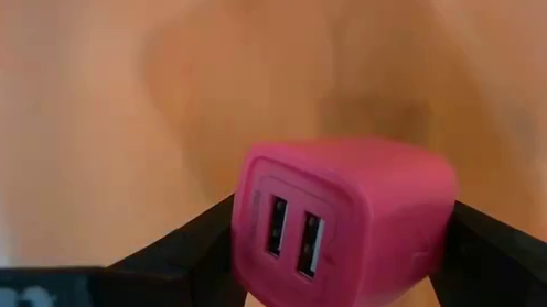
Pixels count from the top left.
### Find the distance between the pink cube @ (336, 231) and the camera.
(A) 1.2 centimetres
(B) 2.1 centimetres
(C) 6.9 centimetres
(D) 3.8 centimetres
C

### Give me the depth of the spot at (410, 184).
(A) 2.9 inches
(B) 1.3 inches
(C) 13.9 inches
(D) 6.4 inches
A

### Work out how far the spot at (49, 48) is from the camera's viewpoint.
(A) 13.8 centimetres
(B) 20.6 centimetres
A

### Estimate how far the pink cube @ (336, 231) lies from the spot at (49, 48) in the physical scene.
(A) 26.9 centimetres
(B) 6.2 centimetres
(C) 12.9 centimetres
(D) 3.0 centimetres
C

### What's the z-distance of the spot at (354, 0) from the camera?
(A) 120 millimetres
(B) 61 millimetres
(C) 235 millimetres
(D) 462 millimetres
A

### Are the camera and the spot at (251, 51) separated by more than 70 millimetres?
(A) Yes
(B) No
A

